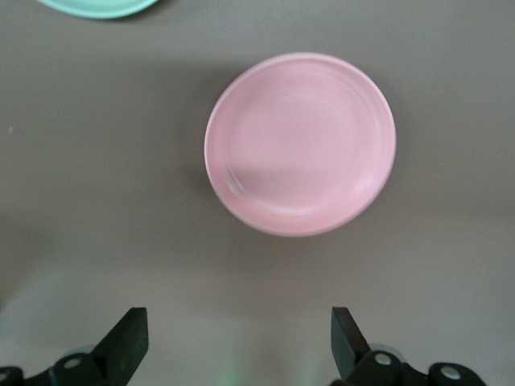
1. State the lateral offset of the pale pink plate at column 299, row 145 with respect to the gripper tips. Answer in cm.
right by 5.4
